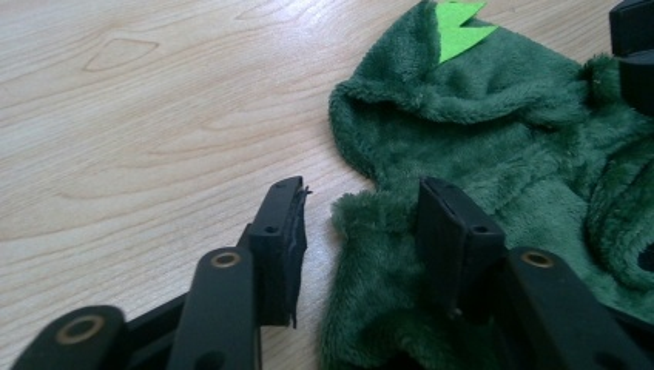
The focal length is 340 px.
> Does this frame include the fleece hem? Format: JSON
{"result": true}
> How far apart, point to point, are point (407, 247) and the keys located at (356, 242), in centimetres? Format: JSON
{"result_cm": null}
